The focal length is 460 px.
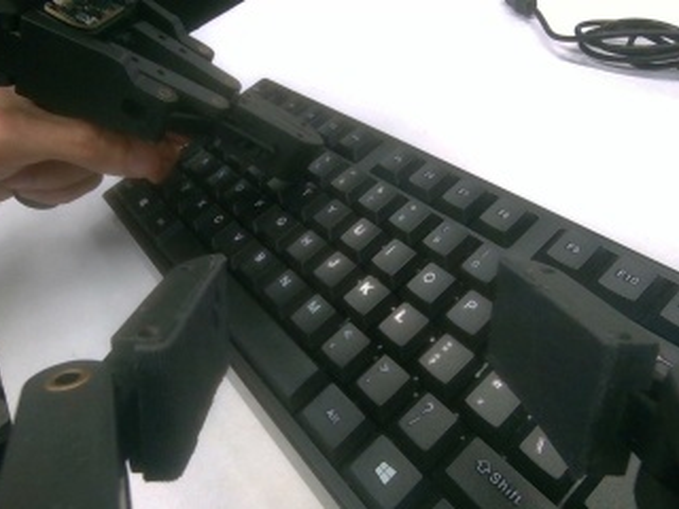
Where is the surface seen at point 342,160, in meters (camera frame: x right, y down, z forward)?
(0.001, -0.046, 0.227)

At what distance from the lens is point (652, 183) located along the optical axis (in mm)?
202

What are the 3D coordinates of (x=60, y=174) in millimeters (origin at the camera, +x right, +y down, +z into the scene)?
(-130, -37, 208)

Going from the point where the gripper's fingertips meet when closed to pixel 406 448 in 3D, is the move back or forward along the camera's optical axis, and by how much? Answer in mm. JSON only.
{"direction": "forward", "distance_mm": 28}

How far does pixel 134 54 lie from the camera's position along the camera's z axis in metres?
0.173

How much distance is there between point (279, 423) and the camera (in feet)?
0.515

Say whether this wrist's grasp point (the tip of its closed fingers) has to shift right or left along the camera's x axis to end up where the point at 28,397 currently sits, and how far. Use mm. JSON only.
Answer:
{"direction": "left", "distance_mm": 46}

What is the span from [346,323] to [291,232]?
0.054 metres

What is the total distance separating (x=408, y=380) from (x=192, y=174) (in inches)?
6.62

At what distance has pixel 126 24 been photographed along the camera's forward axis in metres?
0.188

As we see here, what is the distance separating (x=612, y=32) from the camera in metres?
0.256

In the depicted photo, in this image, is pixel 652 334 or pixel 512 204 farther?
pixel 512 204

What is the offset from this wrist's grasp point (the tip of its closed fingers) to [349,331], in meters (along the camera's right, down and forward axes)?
(0.000, 0.021, 0.053)

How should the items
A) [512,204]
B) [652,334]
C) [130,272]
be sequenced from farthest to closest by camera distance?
1. [130,272]
2. [512,204]
3. [652,334]

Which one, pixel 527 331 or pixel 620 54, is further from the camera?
pixel 620 54

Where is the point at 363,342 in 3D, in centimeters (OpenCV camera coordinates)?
(0.8, 3.1, 16.1)

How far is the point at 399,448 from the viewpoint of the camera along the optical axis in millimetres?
142

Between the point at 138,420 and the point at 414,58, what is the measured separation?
0.296 m

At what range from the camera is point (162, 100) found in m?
0.167

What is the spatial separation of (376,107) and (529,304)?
0.222m

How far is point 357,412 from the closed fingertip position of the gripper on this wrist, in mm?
56

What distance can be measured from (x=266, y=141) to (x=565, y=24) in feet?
0.713

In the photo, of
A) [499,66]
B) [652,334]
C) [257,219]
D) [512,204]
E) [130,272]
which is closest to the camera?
[652,334]

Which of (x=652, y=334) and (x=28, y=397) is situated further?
(x=652, y=334)

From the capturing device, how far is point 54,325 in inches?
9.02

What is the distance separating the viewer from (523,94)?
25.9 cm

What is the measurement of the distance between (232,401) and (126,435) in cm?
11.8
